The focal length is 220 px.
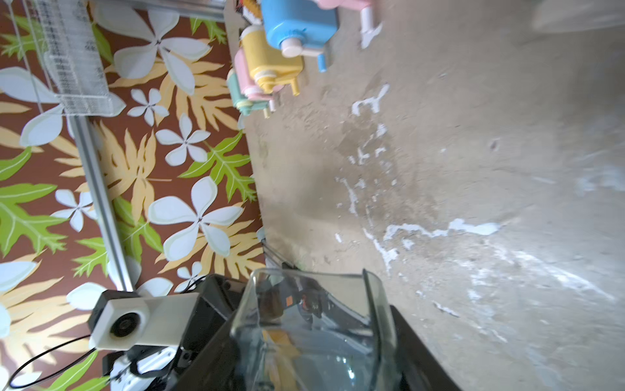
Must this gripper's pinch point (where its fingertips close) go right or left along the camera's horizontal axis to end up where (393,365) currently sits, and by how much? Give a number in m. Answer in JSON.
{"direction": "right", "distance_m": 0.024}

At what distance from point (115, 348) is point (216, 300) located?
0.278 ft

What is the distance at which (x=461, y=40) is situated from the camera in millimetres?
173

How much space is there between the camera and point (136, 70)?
0.616 m

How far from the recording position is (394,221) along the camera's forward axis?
26.8 cm

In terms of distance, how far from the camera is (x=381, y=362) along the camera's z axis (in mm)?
69

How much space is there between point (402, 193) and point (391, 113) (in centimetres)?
8.3

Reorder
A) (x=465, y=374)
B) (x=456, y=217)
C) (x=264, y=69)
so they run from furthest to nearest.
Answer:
(x=264, y=69) > (x=465, y=374) > (x=456, y=217)

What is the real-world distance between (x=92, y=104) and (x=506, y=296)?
2.527 ft

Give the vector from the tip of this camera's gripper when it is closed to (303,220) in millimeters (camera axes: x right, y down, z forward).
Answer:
(-16, 1, 390)

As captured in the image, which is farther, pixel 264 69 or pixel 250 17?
pixel 250 17

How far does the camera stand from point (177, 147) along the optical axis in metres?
0.676

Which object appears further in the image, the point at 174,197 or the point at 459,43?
the point at 174,197

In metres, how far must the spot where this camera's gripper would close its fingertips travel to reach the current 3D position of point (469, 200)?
0.175

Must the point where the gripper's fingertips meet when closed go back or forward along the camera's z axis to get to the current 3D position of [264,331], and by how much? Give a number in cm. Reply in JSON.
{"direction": "back", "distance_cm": 1.9}

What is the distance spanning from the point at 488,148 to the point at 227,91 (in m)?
0.771

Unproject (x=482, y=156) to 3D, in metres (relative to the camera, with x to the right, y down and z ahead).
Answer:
(0.139, -0.029, 0.177)

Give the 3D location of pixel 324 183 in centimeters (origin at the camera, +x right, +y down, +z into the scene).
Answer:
(2.4, -1.9, 38.4)

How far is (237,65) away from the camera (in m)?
0.403

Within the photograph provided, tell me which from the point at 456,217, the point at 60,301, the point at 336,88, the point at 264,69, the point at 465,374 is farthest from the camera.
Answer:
the point at 60,301

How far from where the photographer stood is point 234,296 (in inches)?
9.16

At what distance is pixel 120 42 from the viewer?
0.597m

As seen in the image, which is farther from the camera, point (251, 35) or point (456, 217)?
point (251, 35)

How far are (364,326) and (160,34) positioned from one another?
87.5 cm

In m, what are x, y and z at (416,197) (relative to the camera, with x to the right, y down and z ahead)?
(0.113, 0.002, 0.236)

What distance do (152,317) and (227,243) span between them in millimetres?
571

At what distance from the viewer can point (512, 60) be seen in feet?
0.493
